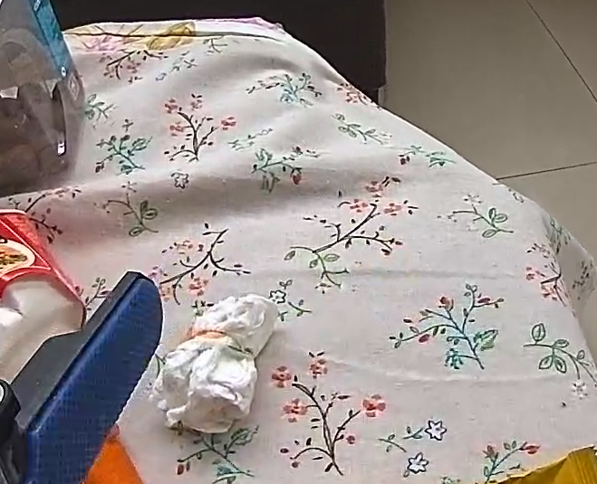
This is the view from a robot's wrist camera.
true distance pixel [56, 357] to pixel [122, 267]: 22 centimetres.
pixel [590, 465]-to-pixel [249, 167] depth gap: 13 centimetres.
nearest to cam (pixel [56, 357]|pixel [122, 267]): Pixel [56, 357].
pixel [590, 465] / pixel [228, 203] distance: 23 centimetres.
